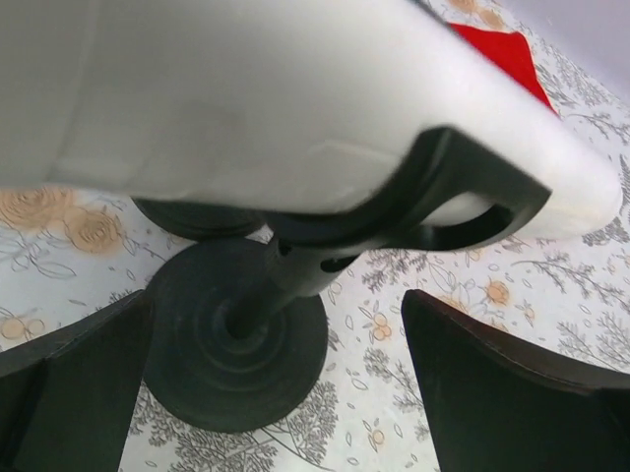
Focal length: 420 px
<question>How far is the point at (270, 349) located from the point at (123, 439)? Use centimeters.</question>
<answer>12 cm.</answer>
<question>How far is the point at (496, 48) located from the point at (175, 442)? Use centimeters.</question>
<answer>41 cm.</answer>
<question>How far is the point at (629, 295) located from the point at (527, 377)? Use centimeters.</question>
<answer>37 cm.</answer>
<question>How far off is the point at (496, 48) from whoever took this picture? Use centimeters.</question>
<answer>40 cm.</answer>
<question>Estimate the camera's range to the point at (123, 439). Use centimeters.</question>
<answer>12 cm.</answer>
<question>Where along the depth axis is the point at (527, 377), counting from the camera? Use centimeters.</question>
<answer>8 cm.</answer>
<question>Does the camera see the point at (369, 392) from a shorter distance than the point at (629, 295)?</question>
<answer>Yes.</answer>
